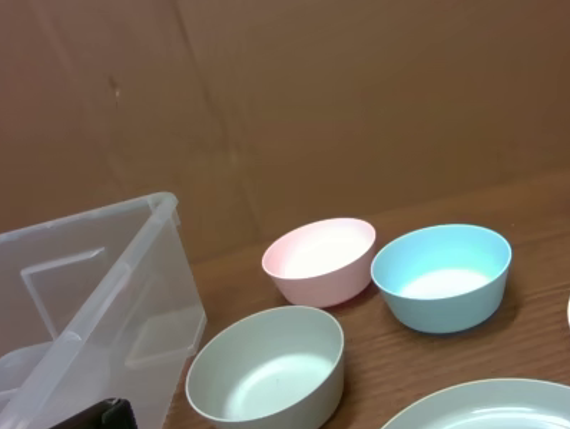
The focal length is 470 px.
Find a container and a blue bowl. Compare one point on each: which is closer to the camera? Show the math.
Container: at (265, 373), depth ≈ 38.9 cm
Blue bowl: at (441, 266), depth ≈ 45.6 cm
Compare the depths: 38.9 < 45.6
Answer: container
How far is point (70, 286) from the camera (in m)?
0.470
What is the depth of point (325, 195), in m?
0.620
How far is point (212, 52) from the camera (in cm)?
52.5
